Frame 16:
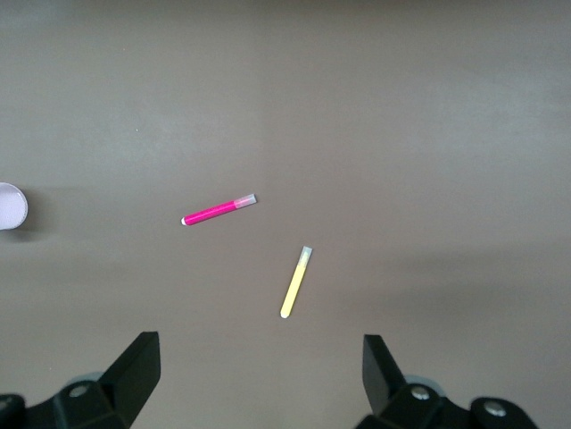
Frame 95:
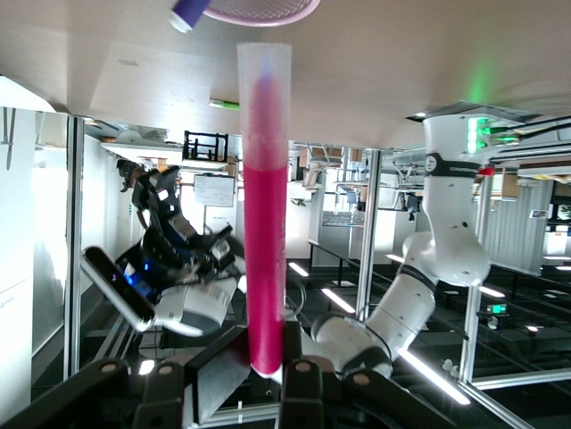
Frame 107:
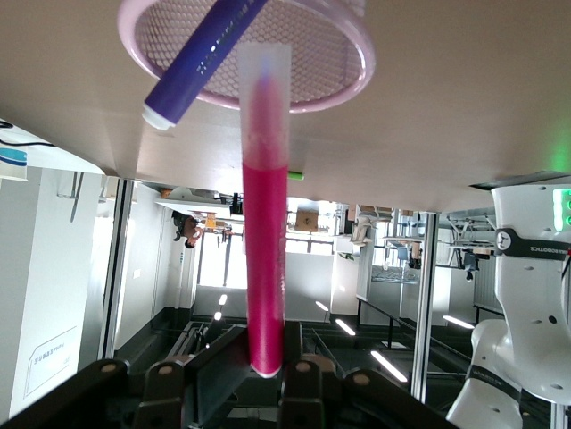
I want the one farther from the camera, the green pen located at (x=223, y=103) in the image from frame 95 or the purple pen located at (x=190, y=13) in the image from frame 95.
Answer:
the green pen
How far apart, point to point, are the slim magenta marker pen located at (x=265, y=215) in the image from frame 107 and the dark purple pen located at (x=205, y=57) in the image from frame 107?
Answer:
approx. 2.8 in
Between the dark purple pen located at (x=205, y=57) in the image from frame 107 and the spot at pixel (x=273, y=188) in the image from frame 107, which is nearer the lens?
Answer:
the spot at pixel (x=273, y=188) in the image from frame 107
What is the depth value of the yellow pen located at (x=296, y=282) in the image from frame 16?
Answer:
approx. 24.0 in
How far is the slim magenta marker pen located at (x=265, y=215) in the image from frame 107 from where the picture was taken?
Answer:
approx. 4.2 in
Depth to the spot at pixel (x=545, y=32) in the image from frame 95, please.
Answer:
approx. 16.1 in
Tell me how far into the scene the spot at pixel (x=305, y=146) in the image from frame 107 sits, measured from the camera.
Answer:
approx. 22.5 in
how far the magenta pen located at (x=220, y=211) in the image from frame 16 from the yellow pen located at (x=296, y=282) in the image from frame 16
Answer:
approx. 7.1 in
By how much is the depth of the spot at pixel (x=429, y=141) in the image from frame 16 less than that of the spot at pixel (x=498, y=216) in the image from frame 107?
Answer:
5.1 in
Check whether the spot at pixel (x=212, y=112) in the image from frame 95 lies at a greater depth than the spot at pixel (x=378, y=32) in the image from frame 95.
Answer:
yes
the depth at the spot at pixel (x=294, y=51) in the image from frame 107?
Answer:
approx. 6.5 in
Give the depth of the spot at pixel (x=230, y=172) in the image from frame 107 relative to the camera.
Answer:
approx. 34.9 in
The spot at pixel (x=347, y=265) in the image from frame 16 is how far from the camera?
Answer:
approx. 23.9 in
